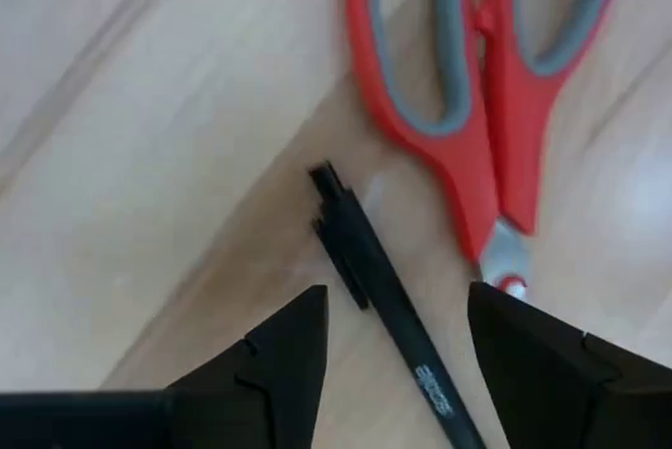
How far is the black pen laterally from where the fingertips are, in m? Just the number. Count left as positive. 0.013
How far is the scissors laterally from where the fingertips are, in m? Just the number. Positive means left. -0.022
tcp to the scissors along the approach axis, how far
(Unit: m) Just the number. 0.011
